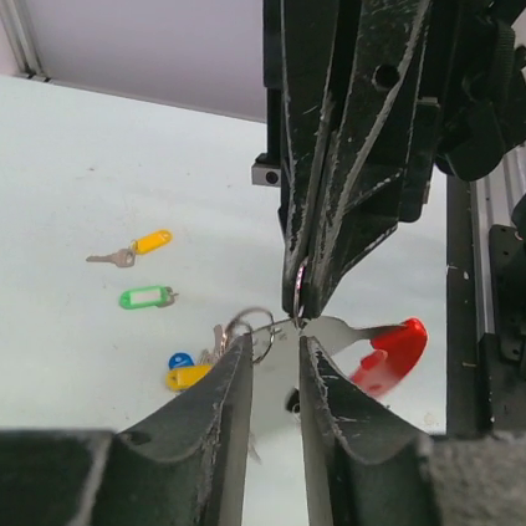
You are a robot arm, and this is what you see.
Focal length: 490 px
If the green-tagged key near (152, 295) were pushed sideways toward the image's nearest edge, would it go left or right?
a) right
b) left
b
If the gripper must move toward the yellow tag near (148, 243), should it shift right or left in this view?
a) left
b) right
a
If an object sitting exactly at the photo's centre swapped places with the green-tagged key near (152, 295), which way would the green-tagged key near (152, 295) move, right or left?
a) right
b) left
a
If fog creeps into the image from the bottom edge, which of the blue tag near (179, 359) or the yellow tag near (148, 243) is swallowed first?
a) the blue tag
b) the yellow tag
a
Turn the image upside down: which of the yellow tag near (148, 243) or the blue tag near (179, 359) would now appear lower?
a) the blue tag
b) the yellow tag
b
